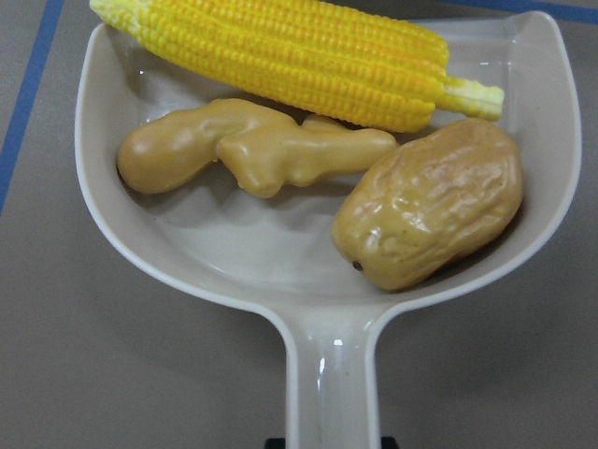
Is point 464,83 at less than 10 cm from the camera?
No.

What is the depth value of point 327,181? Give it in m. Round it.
Approximately 0.23 m.

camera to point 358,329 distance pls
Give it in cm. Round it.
Approximately 16 cm.

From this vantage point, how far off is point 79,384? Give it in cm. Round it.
Approximately 21 cm.

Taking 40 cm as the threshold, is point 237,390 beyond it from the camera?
No.

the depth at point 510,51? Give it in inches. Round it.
Approximately 9 in.

